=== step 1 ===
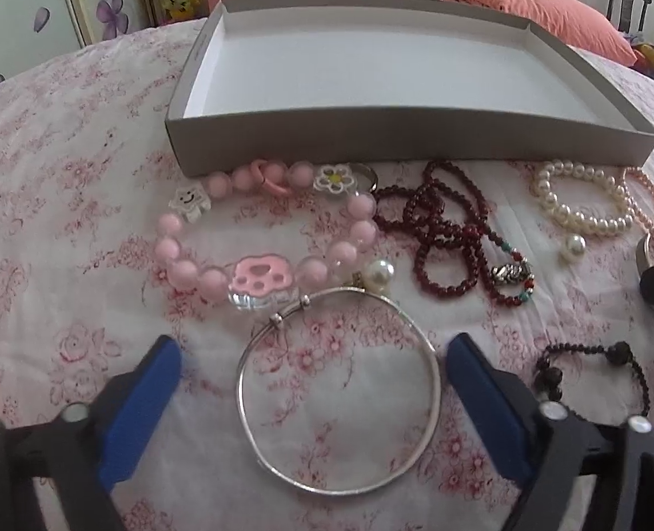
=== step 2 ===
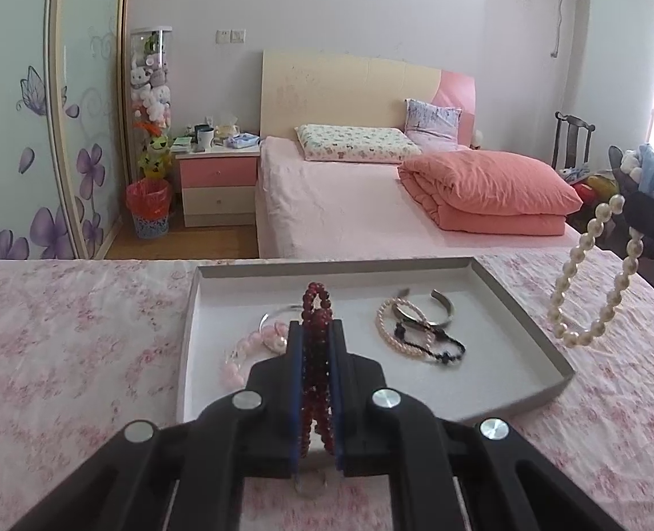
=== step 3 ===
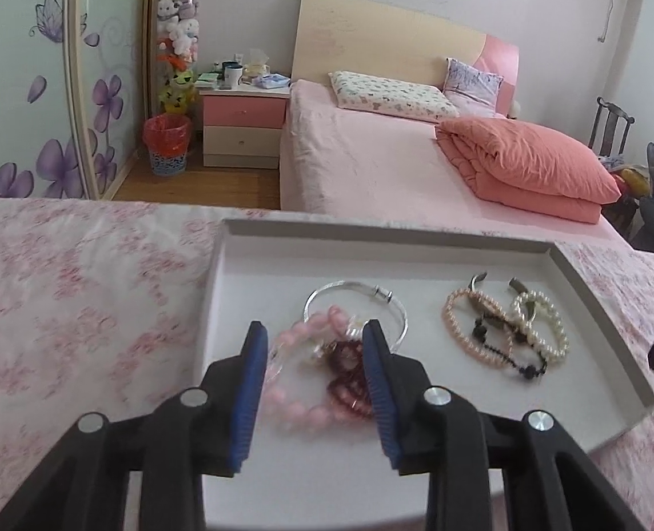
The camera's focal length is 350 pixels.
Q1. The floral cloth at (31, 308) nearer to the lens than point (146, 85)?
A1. Yes.

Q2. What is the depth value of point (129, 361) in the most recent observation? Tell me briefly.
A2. Its depth is about 18.7cm.

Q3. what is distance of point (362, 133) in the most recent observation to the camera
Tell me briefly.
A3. Point (362, 133) in the most recent observation sits about 136.5cm away.

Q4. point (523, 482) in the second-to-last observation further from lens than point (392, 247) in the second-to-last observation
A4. No.

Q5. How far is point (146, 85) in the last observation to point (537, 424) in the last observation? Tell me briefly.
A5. I get 227.6cm.

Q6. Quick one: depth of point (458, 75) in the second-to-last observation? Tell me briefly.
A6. Around 207.0cm.

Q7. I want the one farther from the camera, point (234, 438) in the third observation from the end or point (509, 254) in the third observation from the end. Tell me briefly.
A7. Probably point (509, 254) in the third observation from the end.

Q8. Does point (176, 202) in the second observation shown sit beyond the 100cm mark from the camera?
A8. Yes.

